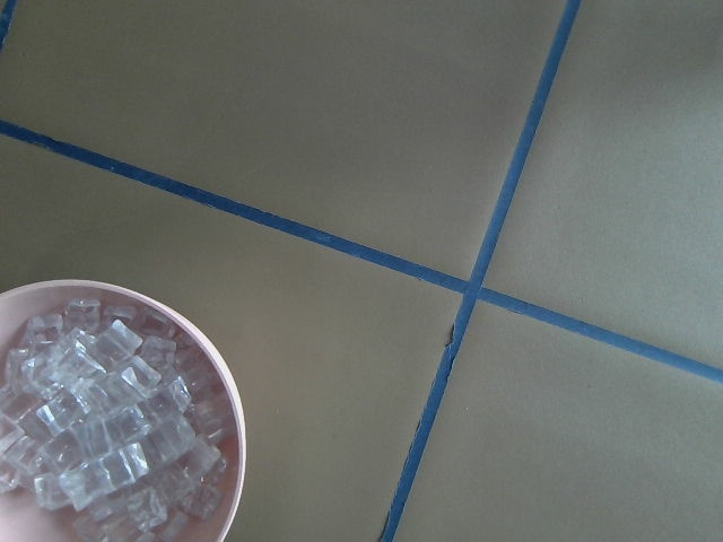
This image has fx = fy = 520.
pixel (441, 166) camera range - 0.401 m.
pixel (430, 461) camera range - 0.400 m.
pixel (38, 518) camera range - 0.350 m.
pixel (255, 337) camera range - 0.398 m.
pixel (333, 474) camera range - 0.399 m.
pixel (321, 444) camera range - 0.399 m.
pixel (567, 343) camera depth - 0.403 m.
